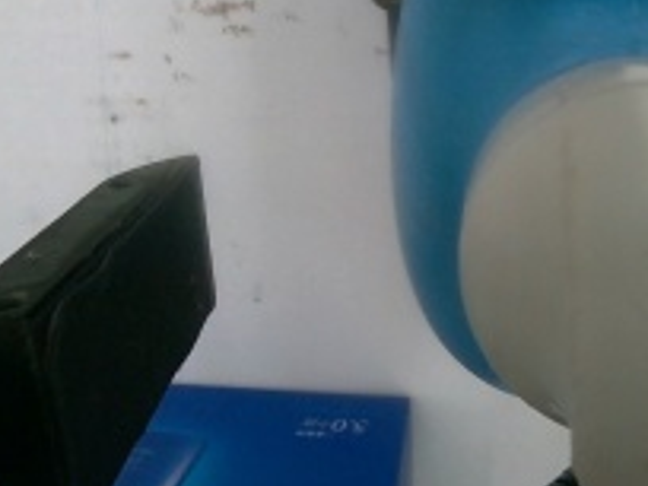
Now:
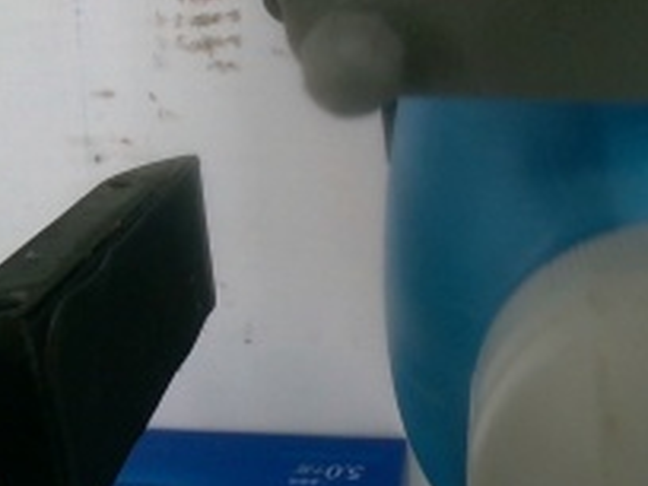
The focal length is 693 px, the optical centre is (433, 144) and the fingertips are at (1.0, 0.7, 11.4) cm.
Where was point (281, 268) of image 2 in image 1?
[289, 229]
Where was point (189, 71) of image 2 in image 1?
[204, 34]
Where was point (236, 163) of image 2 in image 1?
[248, 124]
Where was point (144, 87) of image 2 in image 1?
[160, 49]
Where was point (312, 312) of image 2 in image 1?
[319, 273]
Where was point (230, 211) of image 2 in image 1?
[240, 171]
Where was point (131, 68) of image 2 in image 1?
[148, 30]
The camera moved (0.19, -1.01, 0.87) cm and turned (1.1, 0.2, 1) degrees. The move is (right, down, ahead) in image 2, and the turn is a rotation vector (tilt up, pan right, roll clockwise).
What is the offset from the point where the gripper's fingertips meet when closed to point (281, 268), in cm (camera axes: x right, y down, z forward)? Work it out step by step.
Same point in image 1: (289, 229)
Lens distortion: small
With the camera's turn undone = (289, 229) rotated by (-1.1, -0.2, -1) degrees = (288, 245)
Disparity in y = 245 − 268 = -23 px
Pixels from centre = 245 − 144 = 101 px
Depth = (focal length × move down − pixels from centre × move ahead) ÷ disparity = (693 × (-1.01) − 101 × 0.87) ÷ (-23) = (-699.93 − 87.87) ÷ (-23) = -787.8 ÷ (-23) = 34.3 cm
Right of the camera = (x − centre x) × depth ÷ focal length = (281 − 433) × 34.3 ÷ 693 = -7.5 cm
Down from the camera = (y − centre y) × depth ÷ focal length = (268 − 144) × 34.3 ÷ 693 = 6.1 cm
Offset = (right, down, depth) − fingertips = (-7.5, 6.1, 34.3) − (1.0, 0.7, 11.4) = (-8.5, 5.4, 22.9) cm
Between the fingers? no
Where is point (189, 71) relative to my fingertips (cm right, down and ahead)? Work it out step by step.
Same point in image 1: (204, 34)
Lens distortion: small
With the camera's turn undone = (204, 34) rotated by (-1.1, -0.2, -1) degrees = (200, 52)
Disparity in y = 52 − 71 = -19 px
Pixels from centre = 52 − 144 = -92 px
Depth = (focal length × move down − pixels from centre × move ahead) ÷ disparity = (693 × (-1.01) − (-92) × 0.87) ÷ (-19) = (-699.93 − (-80.04)) ÷ (-19) = -619.89 ÷ (-19) = 32.6 cm
Right of the camera = (x − centre x) × depth ÷ focal length = (189 − 433) × 32.6 ÷ 693 = -11.5 cm
Down from the camera = (y − centre y) × depth ÷ focal length = (71 − 144) × 32.6 ÷ 693 = -3.4 cm
Offset = (right, down, depth) − fingertips = (-11.5, -3.4, 32.6) − (1.0, 0.7, 11.4) = (-12.5, -4.1, 21.2) cm
Between the fingers? no
